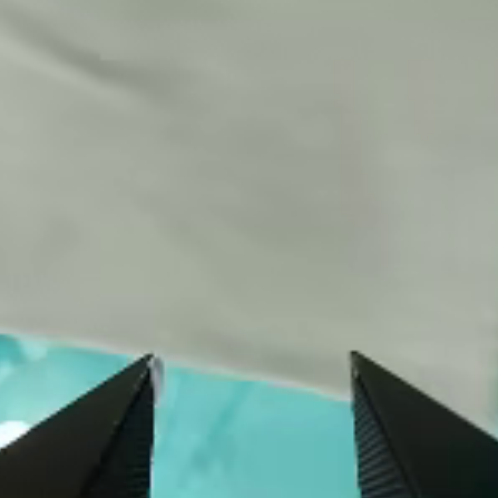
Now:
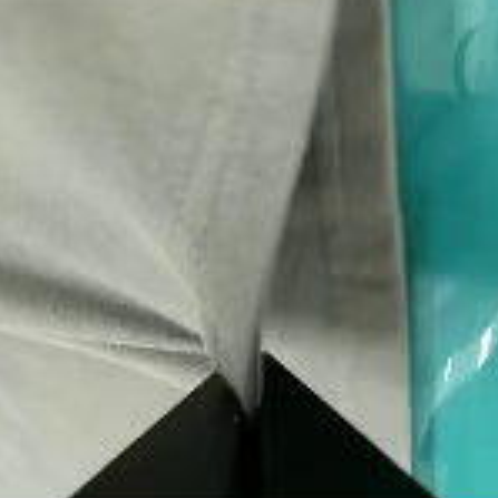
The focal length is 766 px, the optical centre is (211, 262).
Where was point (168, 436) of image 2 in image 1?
on the gripper
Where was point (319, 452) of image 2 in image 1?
on the gripper
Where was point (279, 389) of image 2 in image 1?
on the gripper
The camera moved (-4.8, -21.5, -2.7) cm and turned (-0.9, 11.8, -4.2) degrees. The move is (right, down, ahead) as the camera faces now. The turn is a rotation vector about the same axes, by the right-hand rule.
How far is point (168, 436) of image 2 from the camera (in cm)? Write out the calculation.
Match in image 1: it moves with the camera, so can't triangulate
Estimated depth ≈ 12.3 cm
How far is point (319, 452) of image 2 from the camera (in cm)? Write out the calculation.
Match in image 1: it moves with the camera, so can't triangulate
Estimated depth ≈ 11.9 cm
